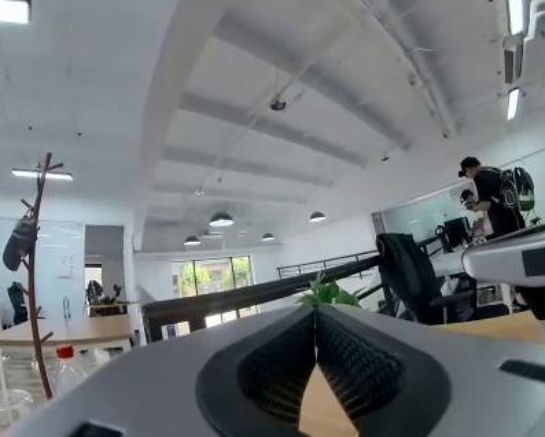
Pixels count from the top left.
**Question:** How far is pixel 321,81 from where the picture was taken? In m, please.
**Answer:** 2.76 meters.

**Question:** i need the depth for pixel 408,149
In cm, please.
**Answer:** 461 centimeters.

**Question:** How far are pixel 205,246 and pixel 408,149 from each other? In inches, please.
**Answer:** 262 inches.

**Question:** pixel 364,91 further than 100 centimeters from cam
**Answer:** Yes.

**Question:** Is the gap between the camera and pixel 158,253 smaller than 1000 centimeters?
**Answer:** Yes.

